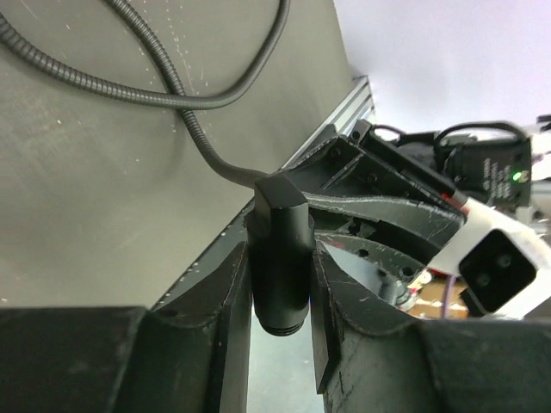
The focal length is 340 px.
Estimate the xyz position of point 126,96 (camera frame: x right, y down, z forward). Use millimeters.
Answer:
(-143, -103, 311)

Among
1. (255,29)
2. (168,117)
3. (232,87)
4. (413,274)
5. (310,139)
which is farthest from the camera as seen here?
(310,139)

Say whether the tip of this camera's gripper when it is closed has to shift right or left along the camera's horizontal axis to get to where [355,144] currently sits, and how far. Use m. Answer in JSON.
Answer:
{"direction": "right", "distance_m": 0.050}

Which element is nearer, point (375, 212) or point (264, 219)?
point (264, 219)

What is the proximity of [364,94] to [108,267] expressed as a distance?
25.53 inches

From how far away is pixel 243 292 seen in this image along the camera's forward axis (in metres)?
0.11

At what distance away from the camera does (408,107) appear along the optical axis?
0.76 m

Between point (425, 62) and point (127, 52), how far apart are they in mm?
583

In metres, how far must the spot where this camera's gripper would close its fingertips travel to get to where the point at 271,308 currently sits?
0.03

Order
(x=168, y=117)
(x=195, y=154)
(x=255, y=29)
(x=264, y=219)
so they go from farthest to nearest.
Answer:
(x=255, y=29) > (x=195, y=154) > (x=168, y=117) > (x=264, y=219)

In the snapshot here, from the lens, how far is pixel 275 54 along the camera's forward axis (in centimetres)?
49.4

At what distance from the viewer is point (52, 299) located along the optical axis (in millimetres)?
271

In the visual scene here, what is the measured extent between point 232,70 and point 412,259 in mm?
327

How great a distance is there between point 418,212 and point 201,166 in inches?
10.39

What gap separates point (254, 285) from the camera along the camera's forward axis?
132 mm

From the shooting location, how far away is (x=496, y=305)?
0.656 feet

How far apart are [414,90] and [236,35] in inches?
18.04

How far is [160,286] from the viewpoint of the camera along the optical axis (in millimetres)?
353

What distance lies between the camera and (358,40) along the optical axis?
0.70m

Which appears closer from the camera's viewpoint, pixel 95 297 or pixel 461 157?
pixel 461 157

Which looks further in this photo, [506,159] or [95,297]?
[95,297]

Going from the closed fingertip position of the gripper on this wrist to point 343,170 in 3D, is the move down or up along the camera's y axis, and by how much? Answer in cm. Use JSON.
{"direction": "up", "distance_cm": 4.2}

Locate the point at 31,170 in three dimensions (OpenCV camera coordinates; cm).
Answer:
(-19.1, -2.8, 25.6)

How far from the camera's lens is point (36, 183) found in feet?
0.85

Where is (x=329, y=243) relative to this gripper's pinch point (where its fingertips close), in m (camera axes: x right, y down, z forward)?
(0.030, 0.004, 0.063)

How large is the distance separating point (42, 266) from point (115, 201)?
78mm

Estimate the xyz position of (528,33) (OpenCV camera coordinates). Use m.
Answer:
(0.419, -0.294, 0.562)
